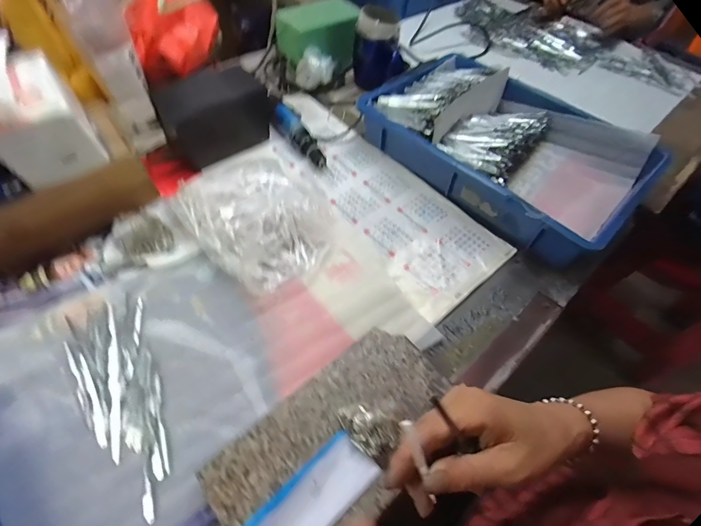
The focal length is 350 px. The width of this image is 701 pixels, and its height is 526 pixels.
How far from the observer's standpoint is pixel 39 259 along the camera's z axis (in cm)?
47.7

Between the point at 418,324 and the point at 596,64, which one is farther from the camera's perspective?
the point at 596,64

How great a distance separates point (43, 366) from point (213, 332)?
7.34 inches

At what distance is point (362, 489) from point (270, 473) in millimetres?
85

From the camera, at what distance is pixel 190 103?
81.5 cm

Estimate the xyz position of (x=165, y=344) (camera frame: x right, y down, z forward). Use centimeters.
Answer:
(-22.1, 9.7, 41.9)

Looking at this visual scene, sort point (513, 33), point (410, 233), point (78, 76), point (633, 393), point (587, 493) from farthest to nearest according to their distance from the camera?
point (513, 33), point (78, 76), point (410, 233), point (633, 393), point (587, 493)

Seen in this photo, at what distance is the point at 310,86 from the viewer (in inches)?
28.48

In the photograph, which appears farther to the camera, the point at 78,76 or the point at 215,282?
the point at 78,76

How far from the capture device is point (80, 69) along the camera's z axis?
689 mm

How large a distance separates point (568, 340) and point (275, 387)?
1033 mm

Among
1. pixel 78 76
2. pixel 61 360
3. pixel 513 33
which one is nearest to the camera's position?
pixel 61 360

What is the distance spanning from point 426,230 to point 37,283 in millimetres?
539

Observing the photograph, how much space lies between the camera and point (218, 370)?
1.327 feet

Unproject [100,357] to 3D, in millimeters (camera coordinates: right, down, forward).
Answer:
(-286, 108, 402)

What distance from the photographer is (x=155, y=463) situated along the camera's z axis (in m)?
0.345

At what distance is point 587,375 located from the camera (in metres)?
1.110

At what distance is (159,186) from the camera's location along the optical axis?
56.8 cm

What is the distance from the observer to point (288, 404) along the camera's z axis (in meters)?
0.359

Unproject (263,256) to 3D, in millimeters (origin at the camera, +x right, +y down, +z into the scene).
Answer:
(-117, -8, 473)

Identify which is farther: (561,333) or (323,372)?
(561,333)

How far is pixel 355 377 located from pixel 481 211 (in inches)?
13.12

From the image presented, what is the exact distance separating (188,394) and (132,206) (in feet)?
1.005
